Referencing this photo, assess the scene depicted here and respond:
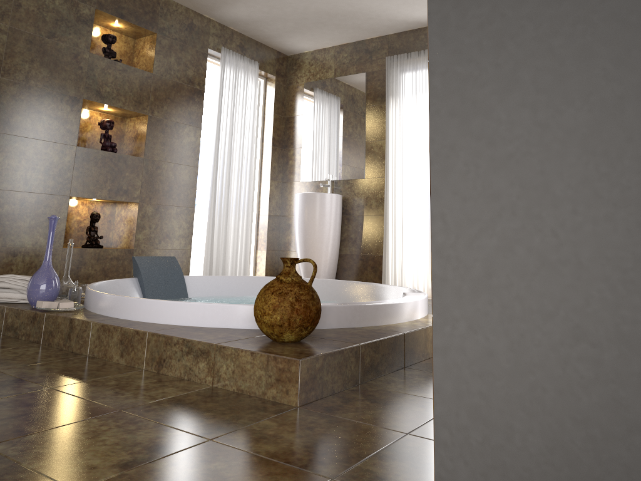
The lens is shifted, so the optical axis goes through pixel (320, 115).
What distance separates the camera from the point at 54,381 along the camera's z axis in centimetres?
168

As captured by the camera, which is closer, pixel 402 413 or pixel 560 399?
pixel 560 399

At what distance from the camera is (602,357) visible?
601 mm

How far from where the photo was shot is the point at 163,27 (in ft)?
15.3

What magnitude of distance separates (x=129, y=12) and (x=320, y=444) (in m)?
3.87

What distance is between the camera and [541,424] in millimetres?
621

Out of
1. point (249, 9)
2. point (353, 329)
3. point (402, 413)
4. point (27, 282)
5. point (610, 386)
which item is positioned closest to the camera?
point (610, 386)

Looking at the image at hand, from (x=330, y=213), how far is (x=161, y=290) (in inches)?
79.0

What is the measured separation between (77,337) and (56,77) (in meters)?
2.25

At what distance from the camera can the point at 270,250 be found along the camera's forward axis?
552cm

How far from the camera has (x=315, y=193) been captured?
5007 mm

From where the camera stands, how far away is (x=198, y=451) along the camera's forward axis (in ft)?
3.82

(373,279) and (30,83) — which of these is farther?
(373,279)

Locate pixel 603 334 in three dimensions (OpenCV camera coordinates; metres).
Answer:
(0.32, 0.24, 0.61)

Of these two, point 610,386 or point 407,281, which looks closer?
point 610,386

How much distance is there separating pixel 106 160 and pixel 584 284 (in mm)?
3963

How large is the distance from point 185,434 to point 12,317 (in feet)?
5.15

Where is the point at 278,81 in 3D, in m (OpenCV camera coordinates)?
(-0.46, -0.38, 5.92)

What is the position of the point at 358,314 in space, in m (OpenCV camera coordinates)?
(0.16, 0.80, 2.18)

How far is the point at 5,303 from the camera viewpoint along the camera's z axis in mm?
2546

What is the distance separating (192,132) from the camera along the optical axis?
4.82m

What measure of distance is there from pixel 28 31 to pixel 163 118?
1.26m

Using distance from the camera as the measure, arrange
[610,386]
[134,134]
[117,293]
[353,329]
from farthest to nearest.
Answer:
[134,134] > [117,293] > [353,329] > [610,386]
